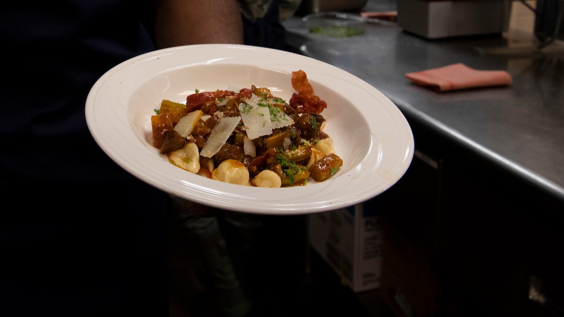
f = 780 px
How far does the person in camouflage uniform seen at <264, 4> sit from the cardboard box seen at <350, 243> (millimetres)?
~816 mm
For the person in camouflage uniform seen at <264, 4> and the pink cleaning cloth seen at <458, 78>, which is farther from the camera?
The person in camouflage uniform
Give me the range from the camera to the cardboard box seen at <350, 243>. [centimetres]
~210.2 cm
